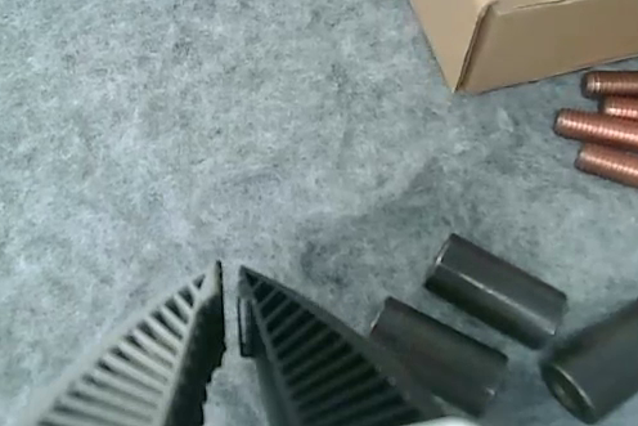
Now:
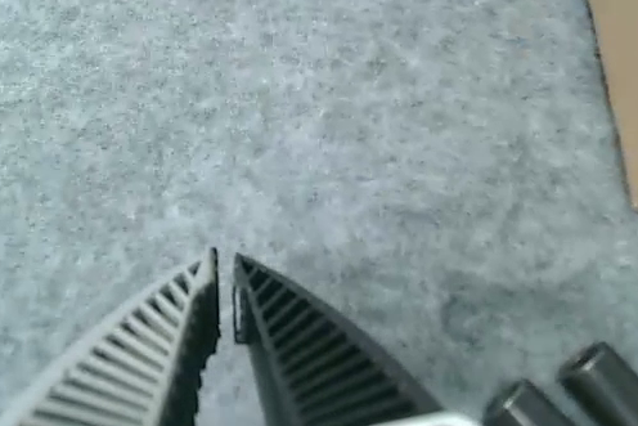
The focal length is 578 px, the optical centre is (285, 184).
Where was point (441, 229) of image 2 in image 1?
[282, 182]
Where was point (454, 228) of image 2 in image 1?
[294, 177]
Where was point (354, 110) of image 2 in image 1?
[170, 98]
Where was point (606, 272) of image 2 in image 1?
[448, 163]
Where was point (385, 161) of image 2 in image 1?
[211, 137]
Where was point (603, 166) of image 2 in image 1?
[421, 64]
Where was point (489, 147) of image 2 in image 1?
[309, 85]
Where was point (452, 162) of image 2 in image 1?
[277, 114]
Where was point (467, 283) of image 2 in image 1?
[319, 226]
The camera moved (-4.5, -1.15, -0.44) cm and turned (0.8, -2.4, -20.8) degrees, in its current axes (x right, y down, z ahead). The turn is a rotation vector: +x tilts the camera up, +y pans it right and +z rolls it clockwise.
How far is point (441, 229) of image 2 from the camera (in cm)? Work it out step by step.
Same point in image 1: (282, 182)
Lens distortion: small
Without the rotation = (282, 182) rotated by (-0.8, 2.4, 20.8) degrees = (305, 193)
Parallax in x = 305 − 441 = -136 px
Pixels from centre = 305 − 285 = 20 px
Depth = (focal length × move right − pixels from centre × move ahead) / parallax = (578 × (-4.5) − 20 × (-0.44)) / (-136) = (-2601 − (-8.8)) / (-136) = -2592.2 / (-136) = 19.1 cm
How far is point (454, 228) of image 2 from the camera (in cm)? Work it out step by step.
Same point in image 1: (294, 177)
Lens distortion: small
Without the rotation = (294, 177) rotated by (-0.8, 2.4, 20.8) degrees = (318, 193)
Parallax in x = 318 − 454 = -136 px
Pixels from centre = 318 − 285 = 33 px
Depth = (focal length × move right − pixels from centre × move ahead) / parallax = (578 × (-4.5) − 33 × (-0.44)) / (-136) = (-2601 − (-14.52)) / (-136) = -2586.48 / (-136) = 19.0 cm
